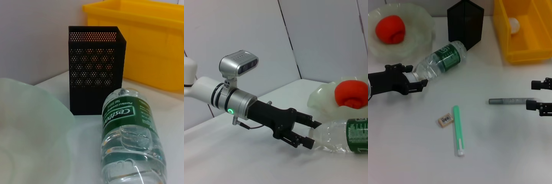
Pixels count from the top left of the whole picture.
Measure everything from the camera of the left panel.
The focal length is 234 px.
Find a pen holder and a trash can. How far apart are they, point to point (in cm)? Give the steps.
Pen holder: at (95, 69), depth ≈ 30.2 cm
Trash can: at (153, 42), depth ≈ 37.0 cm
Gap across the image ≈ 10.6 cm
Depth gap = 37.0 - 30.2 = 6.8 cm
Distance = √(gap across the image² + depth gap²) = √(10.6² + 6.8²) = 12.6 cm
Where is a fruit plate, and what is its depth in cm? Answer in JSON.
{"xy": [19, 126], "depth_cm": 29.6}
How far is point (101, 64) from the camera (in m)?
0.30
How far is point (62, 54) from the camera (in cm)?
43.8
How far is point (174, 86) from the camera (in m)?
0.39
